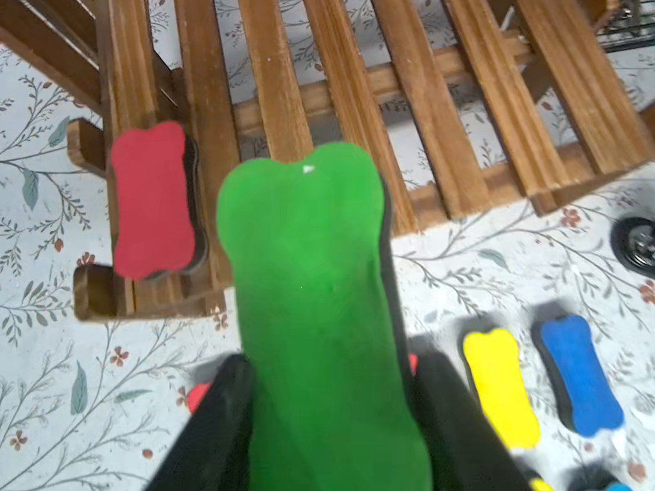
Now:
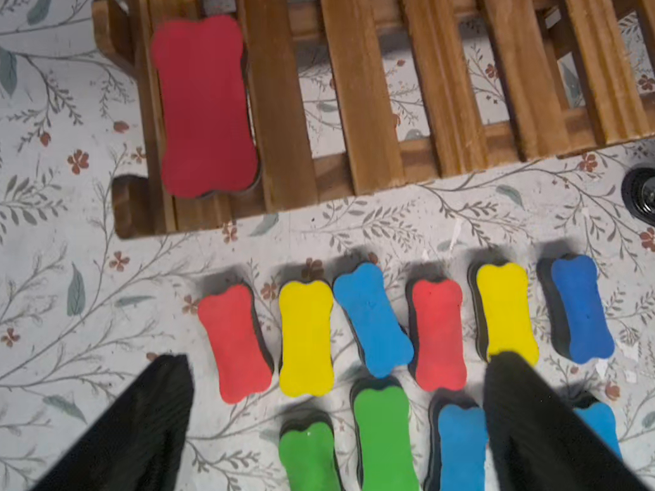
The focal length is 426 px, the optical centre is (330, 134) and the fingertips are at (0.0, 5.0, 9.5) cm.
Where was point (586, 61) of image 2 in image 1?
[500, 121]
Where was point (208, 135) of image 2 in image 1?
[154, 222]
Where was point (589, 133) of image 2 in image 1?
[512, 187]
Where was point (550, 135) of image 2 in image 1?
[472, 192]
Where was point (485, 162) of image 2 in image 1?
[412, 224]
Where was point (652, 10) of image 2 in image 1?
[557, 69]
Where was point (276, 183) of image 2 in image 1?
[219, 259]
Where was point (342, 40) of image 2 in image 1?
[278, 129]
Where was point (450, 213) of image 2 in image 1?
[434, 282]
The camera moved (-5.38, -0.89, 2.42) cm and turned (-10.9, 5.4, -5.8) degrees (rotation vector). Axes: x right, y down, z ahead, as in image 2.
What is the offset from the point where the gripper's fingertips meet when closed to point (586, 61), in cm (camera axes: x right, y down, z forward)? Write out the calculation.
Match in image 1: (500, 121)
Lens distortion: small
With the camera's turn undone = (500, 121) rotated by (10.9, -5.4, 5.8) degrees = (462, 56)
Disparity in x = 462 − 586 = -124 px
Pixels from centre = 462 − 330 = 132 px
Depth = (focal length × move right − pixels from centre × move ahead) ÷ disparity = (426 × (-5.38) − 132 × 2.42) ÷ (-124) = (-2291.88 − 319.44) ÷ (-124) = -2611.32 ÷ (-124) = 21.1 cm
Right of the camera ≈ 12.7 cm
Down from the camera ≈ -3.4 cm
From the fingertips = (right, down, depth) − fingertips = (12.7, -3.4, 21.1) − (0.0, 5.0, 9.5) = (12.7, -8.4, 11.6) cm
Between the fingers? no
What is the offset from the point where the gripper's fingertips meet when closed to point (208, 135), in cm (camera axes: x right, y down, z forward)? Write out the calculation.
Match in image 1: (154, 222)
Lens distortion: small
With the camera's turn undone = (154, 222) rotated by (10.9, -5.4, 5.8) degrees = (104, 121)
Disparity in x = 104 − 208 = -104 px
Pixels from centre = 104 − 330 = -226 px
Depth = (focal length × move right − pixels from centre × move ahead) ÷ disparity = (426 × (-5.38) − (-226) × 2.42) ÷ (-104) = (-2291.88 − (-546.92)) ÷ (-104) = -1744.96 ÷ (-104) = 16.8 cm
Right of the camera = (x − centre x) × depth ÷ focal length = (208 − 330) × 16.8 ÷ 426 = -4.8 cm
Down from the camera = (y − centre y) × depth ÷ focal length = (135 − 134) × 16.8 ÷ 426 = 0.0 cm
From the fingertips = (right, down, depth) − fingertips = (-4.8, 0.0, 16.8) − (0.0, 5.0, 9.5) = (-4.8, -5.0, 7.3) cm
Between the fingers? no
